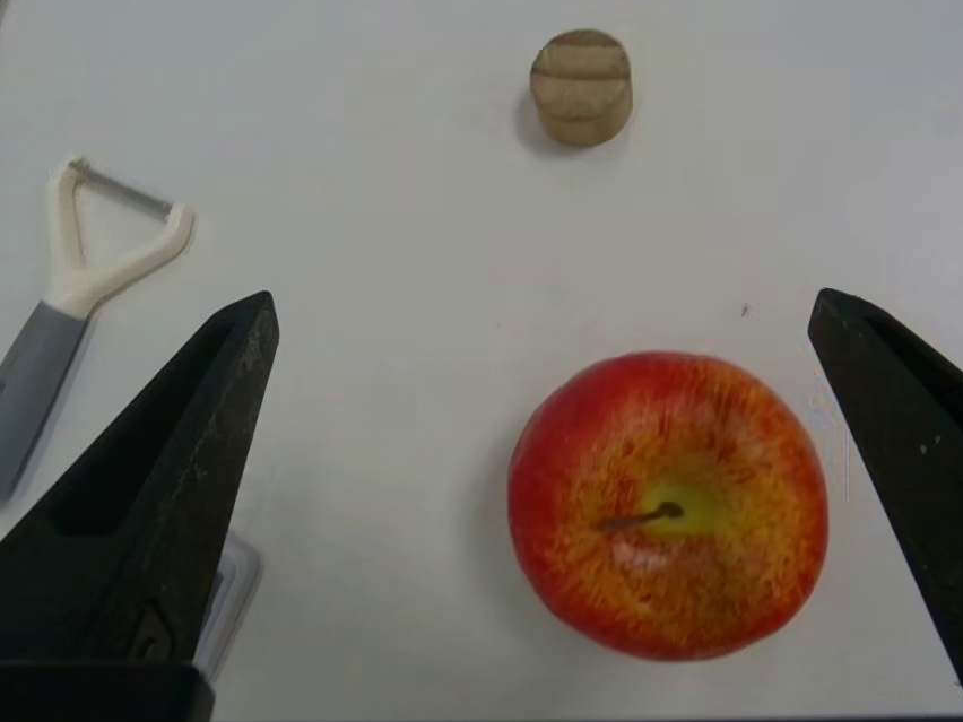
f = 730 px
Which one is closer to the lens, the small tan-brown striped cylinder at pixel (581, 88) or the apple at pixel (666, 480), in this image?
apple
